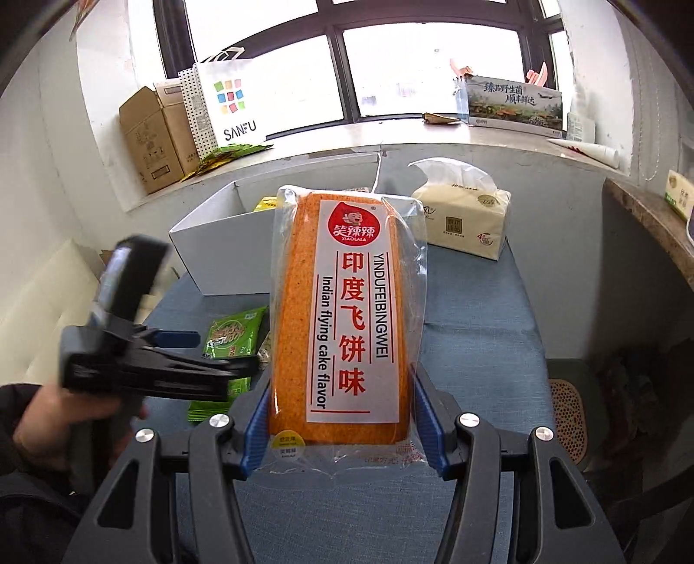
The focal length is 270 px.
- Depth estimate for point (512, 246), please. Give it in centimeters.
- ~46.3 centimeters
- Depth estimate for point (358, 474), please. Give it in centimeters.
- ~17.3 centimeters
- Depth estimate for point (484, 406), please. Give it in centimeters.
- ~19.0 centimeters
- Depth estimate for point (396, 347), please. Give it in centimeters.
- ~10.6 centimeters
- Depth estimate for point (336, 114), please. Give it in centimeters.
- ~86.2 centimeters
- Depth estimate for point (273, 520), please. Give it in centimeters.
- ~14.9 centimeters
